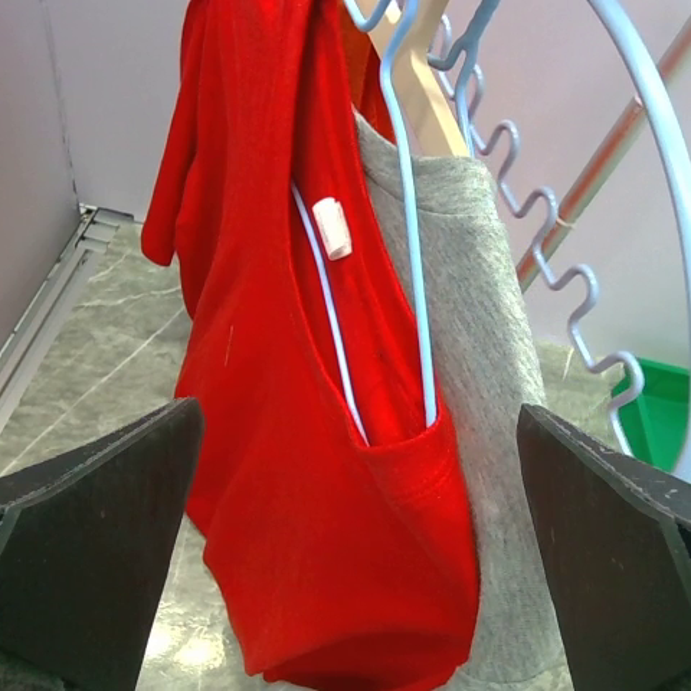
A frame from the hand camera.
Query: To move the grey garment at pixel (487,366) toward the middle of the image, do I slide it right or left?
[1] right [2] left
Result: [2]
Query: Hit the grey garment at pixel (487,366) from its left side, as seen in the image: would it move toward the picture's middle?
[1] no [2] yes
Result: [1]
